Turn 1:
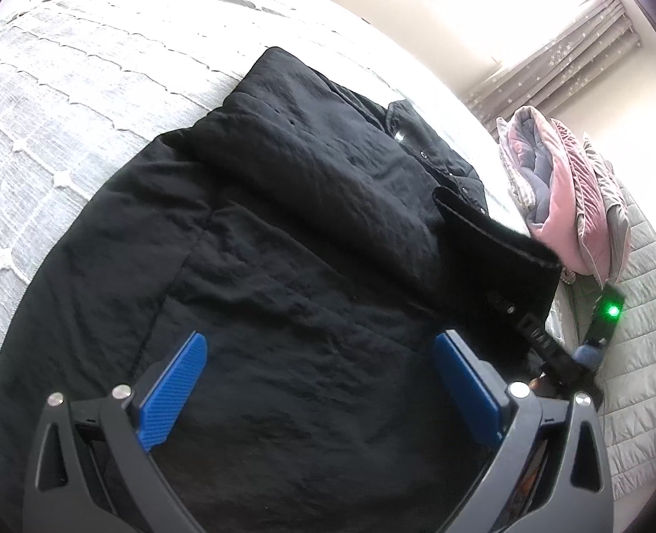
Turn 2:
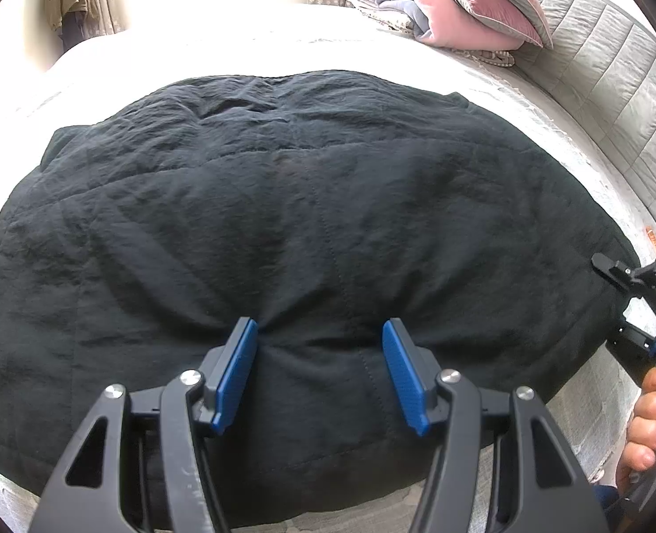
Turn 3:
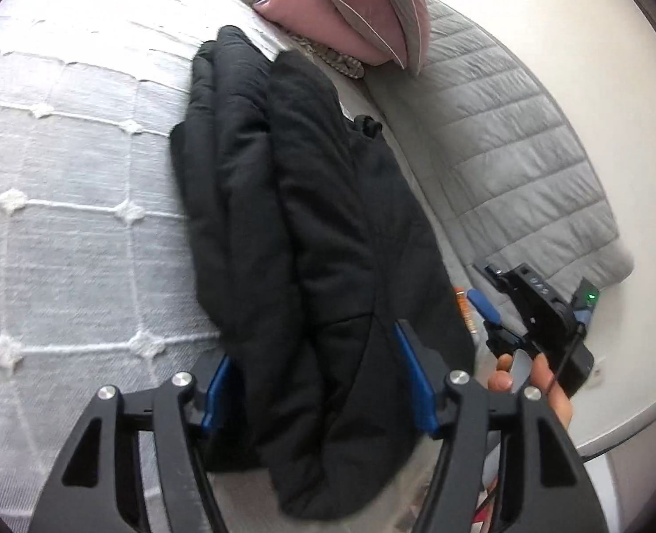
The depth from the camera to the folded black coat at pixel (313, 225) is 118 millimeters.
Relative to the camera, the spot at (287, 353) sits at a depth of 103 millimeters.
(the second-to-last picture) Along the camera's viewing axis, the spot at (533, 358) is 117 millimeters out.
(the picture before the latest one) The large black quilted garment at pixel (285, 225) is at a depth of 141 millimeters.
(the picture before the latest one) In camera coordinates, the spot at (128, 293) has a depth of 115 millimeters.
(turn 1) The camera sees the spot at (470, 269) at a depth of 261 millimeters.
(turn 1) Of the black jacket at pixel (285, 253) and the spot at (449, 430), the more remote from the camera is the spot at (449, 430).
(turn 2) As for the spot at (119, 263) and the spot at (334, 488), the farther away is the spot at (119, 263).
